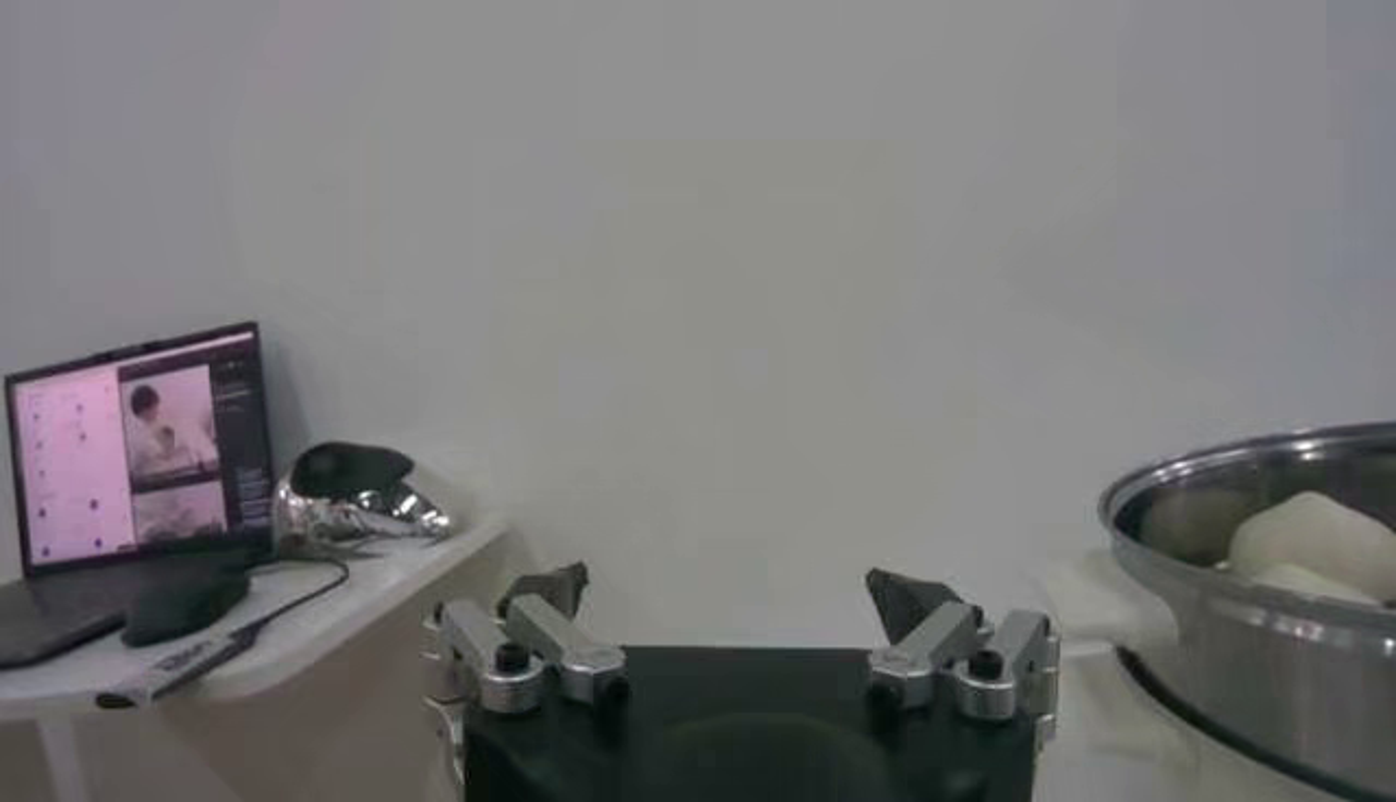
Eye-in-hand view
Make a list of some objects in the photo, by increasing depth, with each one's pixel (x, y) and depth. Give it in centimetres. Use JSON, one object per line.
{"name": "stainless steel pot", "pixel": [1303, 685], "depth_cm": 25.1}
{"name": "black computer mouse", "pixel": [184, 606], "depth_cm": 55.3}
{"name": "black plastic object", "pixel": [341, 471], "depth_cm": 72.9}
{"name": "black laptop", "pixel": [136, 469], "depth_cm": 84.8}

